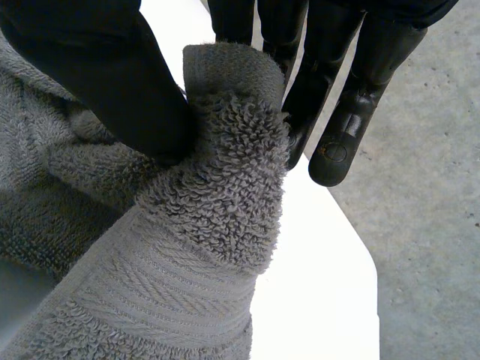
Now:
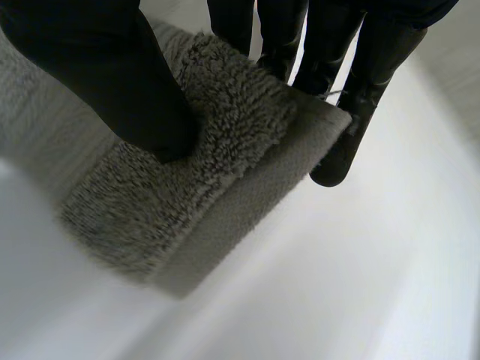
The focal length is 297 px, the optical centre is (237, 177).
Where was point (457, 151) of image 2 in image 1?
[350, 233]
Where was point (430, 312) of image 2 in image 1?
out of view
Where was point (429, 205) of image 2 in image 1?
[335, 287]
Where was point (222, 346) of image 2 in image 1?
out of view
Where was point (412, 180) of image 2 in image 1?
[321, 266]
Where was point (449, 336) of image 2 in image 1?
out of view
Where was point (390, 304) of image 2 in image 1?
out of view
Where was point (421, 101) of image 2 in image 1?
[321, 193]
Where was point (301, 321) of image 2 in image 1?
out of view
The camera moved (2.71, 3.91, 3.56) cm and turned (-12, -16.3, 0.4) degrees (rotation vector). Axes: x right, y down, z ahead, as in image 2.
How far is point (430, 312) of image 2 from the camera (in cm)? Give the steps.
Same point in image 1: out of view, so can't triangulate
Depth ≈ 29.7 cm
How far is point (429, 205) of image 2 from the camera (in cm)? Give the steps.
Same point in image 1: (335, 287)
Lens distortion: small
Corrected for the turn = (335, 287) rotated by (12, 16.3, -0.4) degrees = (433, 230)
Shift in y = 230 − 205 = 25 px
Pixels from centre = 230 − 177 = 53 px
Depth = (focal length × move down − pixels from centre × move ahead) / shift = (297 × 3.91 − 53 × 3.56) / 25 = (1161.27 − 188.68) / 25 = 972.59 / 25 = 38.9 cm
